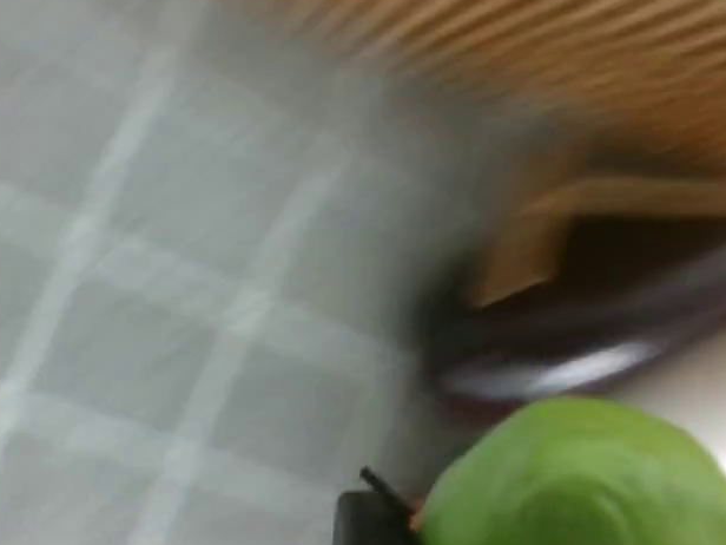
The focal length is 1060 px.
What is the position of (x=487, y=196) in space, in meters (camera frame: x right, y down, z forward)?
(0.033, -0.020, 0.294)

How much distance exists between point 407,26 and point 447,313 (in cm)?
7.7

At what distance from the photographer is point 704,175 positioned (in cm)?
29.4

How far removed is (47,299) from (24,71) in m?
0.051

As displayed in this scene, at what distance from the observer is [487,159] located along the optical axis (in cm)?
29.1

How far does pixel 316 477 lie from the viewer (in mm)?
284

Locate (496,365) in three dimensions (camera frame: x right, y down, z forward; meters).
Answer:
(0.033, 0.023, 0.275)

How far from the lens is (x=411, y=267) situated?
286 millimetres

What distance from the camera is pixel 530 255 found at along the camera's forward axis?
28.4cm

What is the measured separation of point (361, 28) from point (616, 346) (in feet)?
0.333

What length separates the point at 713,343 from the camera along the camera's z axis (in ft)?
0.958

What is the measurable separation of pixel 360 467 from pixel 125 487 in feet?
0.222

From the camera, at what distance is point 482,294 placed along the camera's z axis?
283mm

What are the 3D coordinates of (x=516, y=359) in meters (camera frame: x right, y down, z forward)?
(0.038, 0.022, 0.275)

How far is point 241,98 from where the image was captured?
0.815ft

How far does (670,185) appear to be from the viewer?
0.292 m

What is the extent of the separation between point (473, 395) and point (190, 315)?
77 mm

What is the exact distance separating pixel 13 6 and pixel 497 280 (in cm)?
13.9
